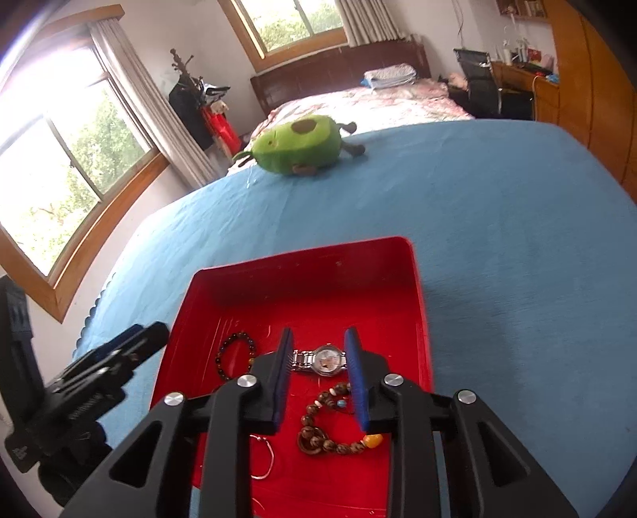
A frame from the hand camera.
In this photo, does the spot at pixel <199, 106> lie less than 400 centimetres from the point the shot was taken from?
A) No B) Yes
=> B
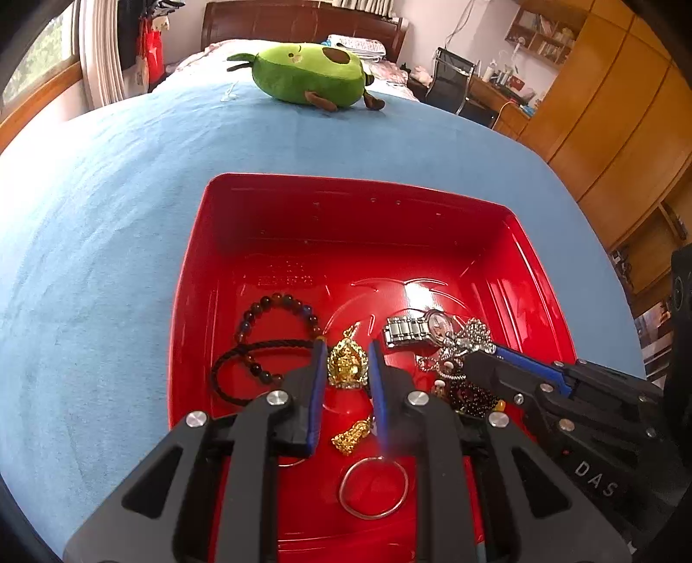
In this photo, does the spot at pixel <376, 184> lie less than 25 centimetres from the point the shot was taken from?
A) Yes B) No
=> A
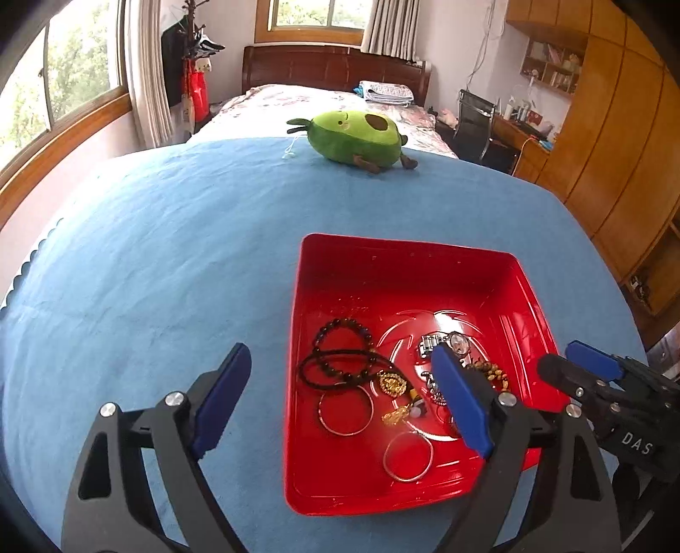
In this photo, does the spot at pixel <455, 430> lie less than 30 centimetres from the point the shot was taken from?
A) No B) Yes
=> B
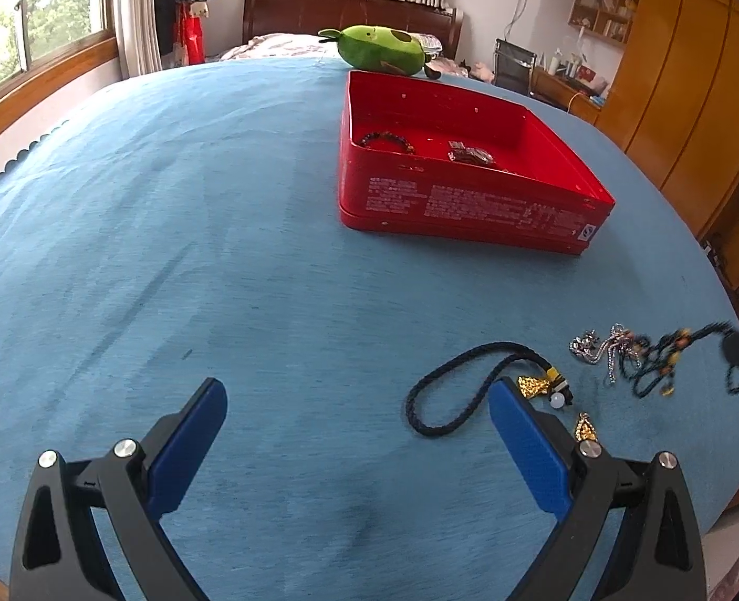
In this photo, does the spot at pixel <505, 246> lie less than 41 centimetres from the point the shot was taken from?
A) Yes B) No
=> A
